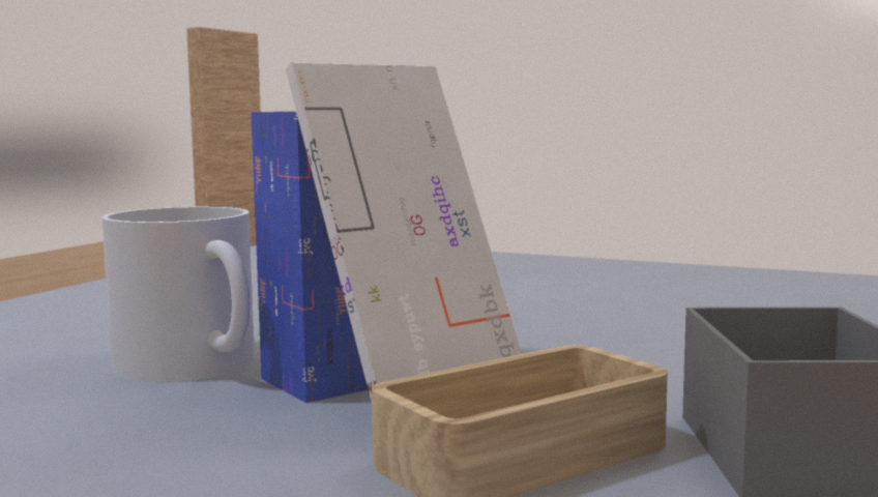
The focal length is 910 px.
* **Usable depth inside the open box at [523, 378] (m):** 0.029
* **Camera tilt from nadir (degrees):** 81
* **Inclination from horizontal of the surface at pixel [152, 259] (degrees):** 90
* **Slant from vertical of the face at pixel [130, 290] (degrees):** 0
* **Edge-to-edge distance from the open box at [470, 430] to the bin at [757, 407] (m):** 0.017
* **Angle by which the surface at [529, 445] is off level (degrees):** 90
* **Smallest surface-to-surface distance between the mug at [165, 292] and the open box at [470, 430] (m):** 0.131
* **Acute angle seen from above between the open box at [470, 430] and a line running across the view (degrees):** 34
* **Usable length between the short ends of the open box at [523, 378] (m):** 0.115
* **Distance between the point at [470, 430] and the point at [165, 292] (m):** 0.241
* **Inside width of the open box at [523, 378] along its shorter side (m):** 0.053
